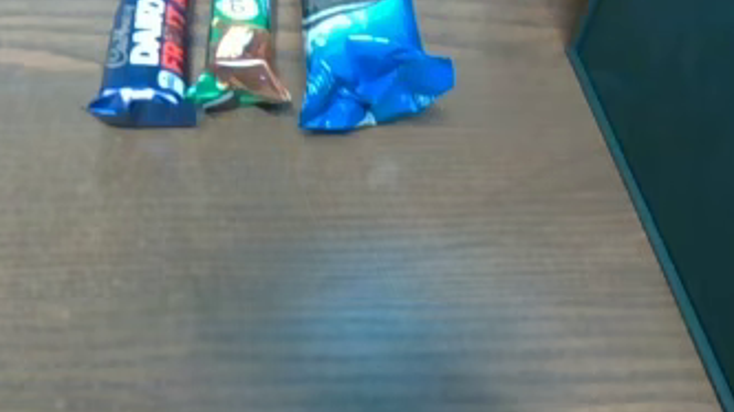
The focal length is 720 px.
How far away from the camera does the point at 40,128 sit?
0.871ft

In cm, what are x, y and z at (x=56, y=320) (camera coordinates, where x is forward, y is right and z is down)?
(21.6, -9.8, 3.6)

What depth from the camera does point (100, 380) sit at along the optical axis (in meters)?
0.206

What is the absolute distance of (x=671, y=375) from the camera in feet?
0.747

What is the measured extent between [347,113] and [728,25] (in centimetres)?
12.4

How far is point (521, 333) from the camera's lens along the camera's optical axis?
0.231 metres

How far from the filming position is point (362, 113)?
10.76 inches

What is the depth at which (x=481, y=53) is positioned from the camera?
316 millimetres

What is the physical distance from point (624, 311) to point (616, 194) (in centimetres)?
5.1

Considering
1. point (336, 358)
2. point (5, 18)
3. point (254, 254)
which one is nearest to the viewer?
point (336, 358)

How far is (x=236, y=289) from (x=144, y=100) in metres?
0.082

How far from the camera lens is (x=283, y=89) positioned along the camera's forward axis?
0.909 ft

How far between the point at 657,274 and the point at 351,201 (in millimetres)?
108

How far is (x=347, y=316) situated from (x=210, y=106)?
0.336ft

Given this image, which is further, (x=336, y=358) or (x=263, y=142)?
(x=263, y=142)

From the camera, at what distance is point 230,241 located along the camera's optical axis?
0.242 m

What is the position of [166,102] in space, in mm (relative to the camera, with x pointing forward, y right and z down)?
(262, -74, -38)

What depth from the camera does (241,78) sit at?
0.890 feet

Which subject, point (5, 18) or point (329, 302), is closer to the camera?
point (329, 302)

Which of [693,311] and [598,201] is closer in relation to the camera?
[693,311]

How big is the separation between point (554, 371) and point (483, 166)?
0.085 m

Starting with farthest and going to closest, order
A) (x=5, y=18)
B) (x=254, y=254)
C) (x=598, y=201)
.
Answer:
(x=5, y=18) → (x=598, y=201) → (x=254, y=254)

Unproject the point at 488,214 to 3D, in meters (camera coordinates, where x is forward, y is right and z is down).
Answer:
(0.261, 0.043, 0.004)
